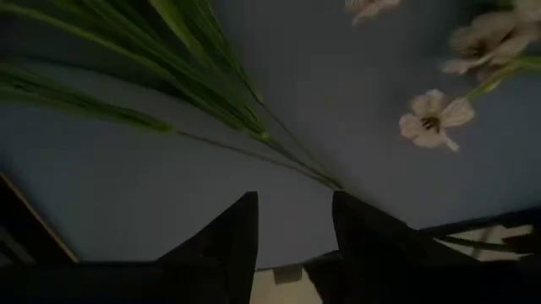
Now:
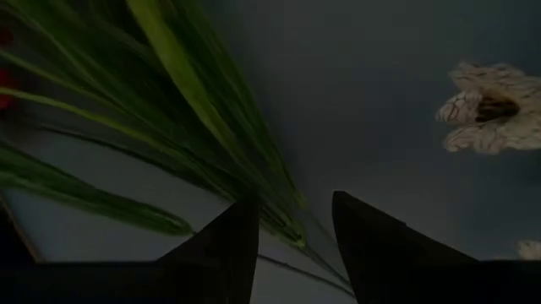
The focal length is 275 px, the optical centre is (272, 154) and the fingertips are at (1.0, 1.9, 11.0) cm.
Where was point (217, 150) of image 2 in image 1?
[187, 59]
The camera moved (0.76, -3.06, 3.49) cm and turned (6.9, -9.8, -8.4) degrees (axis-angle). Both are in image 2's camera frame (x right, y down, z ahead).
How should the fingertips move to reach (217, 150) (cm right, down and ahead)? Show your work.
In image 1: (187, 59)
Lens distortion: small
With the camera's turn undone = (187, 59) rotated by (-6.9, 9.8, 8.4) degrees = (250, 90)
Disparity in y = 90 - 150 = -60 px
Pixels from centre = 90 - 154 = -64 px
Depth = (focal length · move down - pixels from centre · move ahead) / disparity = (275 · (-3.06) - (-64) · 3.49) / (-60) = (-841.5 - (-223.36)) / (-60) = -618.14 / (-60) = 10.3 cm
Right of the camera = (x - centre x) · depth / focal length = (217 - 272) · 10.3 / 275 = -2.1 cm
Down from the camera = (y - centre y) · depth / focal length = (150 - 154) · 10.3 / 275 = -0.1 cm
Offset = (right, down, depth) - fingertips = (-2.1, -0.1, 10.3) - (1.0, 1.9, 11.0) = (-3.1, -2.0, -0.7) cm
If I closed now, would that point be between the fingertips? no
